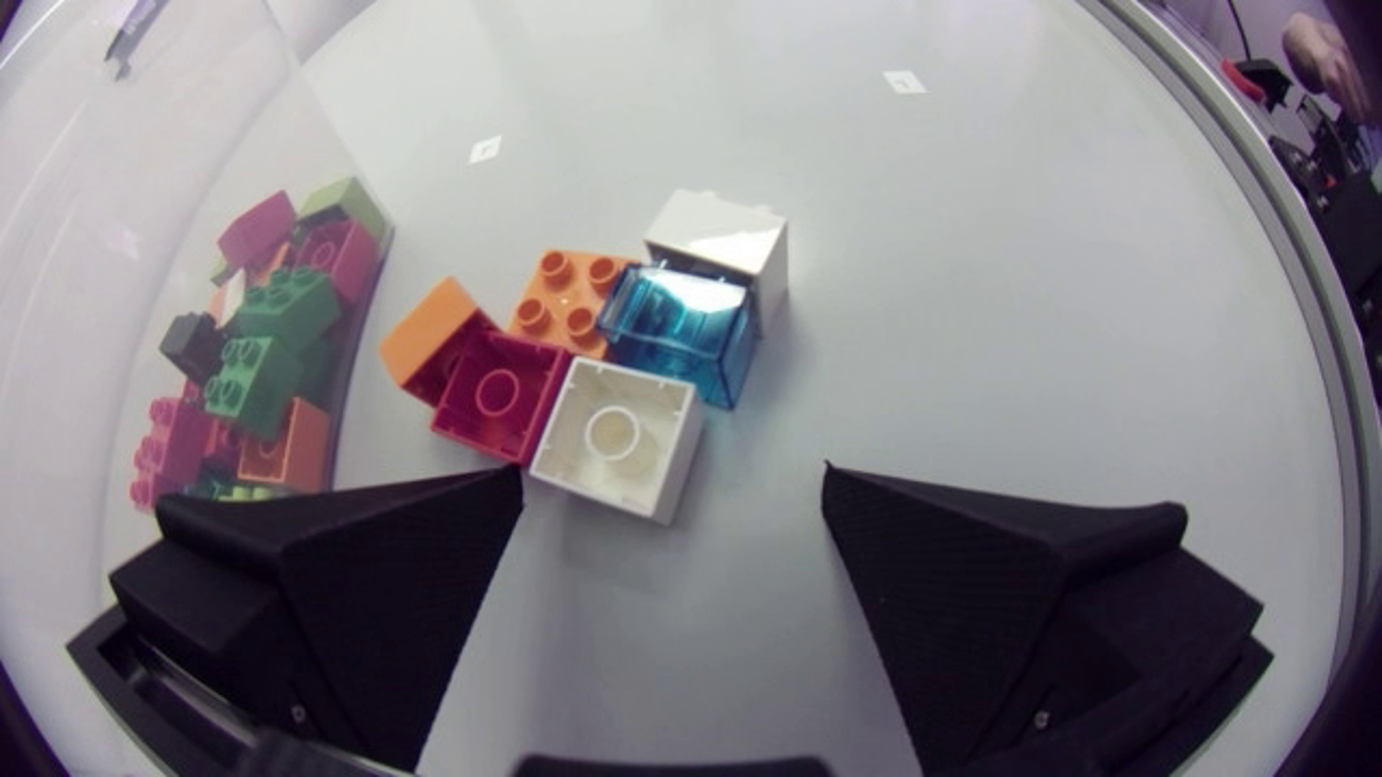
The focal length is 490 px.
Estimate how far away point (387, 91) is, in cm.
28.3
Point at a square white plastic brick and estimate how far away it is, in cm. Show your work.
Position in the image: (616, 450)
Edge pixels: (599, 500), (642, 371)
Size in the image = √((642 - 599)² + (500 - 371)²) = 136 px
Physical size ≈ 3.1 cm
Depth = focal length · physical size / size in the image = 490 · 3.1 / 136 = 11.2 cm
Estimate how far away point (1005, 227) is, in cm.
13.6
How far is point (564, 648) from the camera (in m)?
0.109
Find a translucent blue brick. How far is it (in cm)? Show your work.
Position in the image: (679, 320)
Edge pixels: (663, 374), (695, 278)
Size in the image = √((695 - 663)² + (374 - 278)²) = 101 px
Physical size ≈ 2.4 cm
Depth = focal length · physical size / size in the image = 490 · 2.4 / 101 = 11.6 cm
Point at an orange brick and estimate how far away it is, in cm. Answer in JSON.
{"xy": [573, 279], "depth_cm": 13.6}
